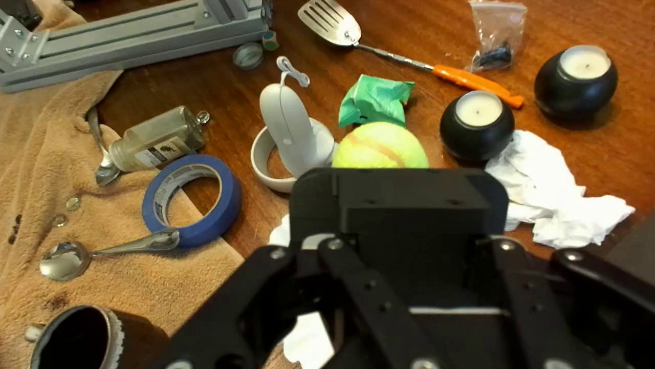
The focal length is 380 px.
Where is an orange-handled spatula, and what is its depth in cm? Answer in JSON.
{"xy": [476, 82], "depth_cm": 40.9}
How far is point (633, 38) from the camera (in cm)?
40.2
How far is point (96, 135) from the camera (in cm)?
52.1
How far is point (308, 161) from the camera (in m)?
0.371
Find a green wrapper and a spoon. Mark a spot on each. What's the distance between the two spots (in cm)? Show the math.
Green wrapper: pixel (375, 99), depth ≈ 39.7 cm
Spoon: pixel (64, 262), depth ≈ 42.3 cm
Gap across the image ≈ 38.9 cm
Depth gap = 42.3 − 39.7 = 2.6 cm
Distance = √(gap across the image² + depth gap²) = √(38.9² + 2.6²) = 39.0 cm
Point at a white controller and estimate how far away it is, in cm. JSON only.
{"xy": [295, 138], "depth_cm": 34.7}
